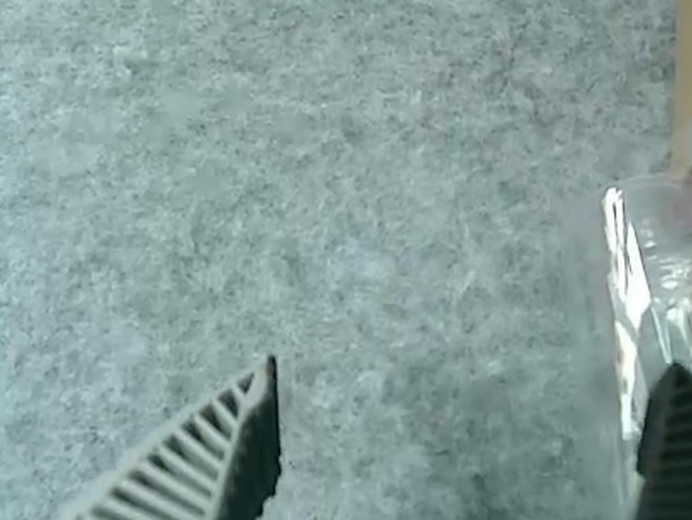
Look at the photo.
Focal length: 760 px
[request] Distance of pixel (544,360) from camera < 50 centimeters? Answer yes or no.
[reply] yes
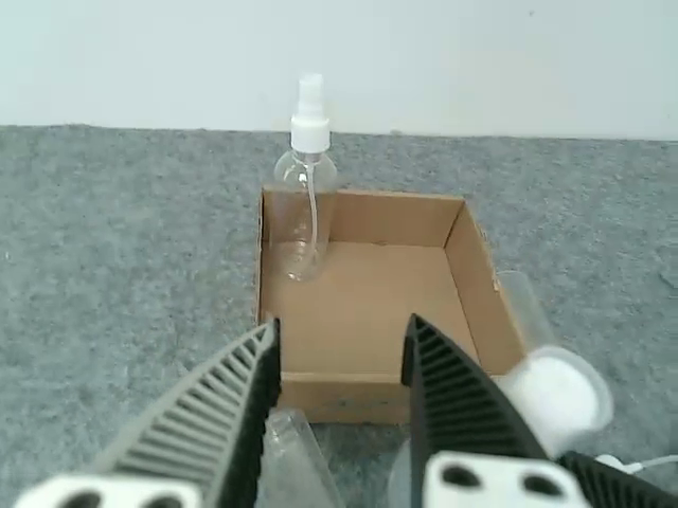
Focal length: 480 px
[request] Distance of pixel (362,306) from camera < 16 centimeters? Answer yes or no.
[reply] no
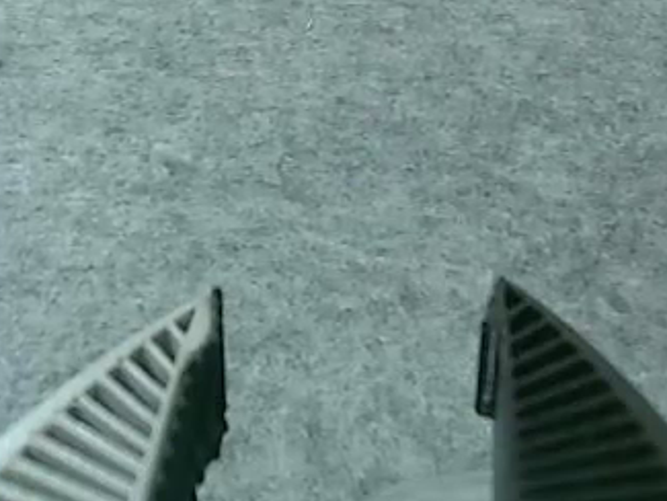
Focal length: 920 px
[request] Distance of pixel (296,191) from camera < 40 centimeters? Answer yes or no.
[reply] yes
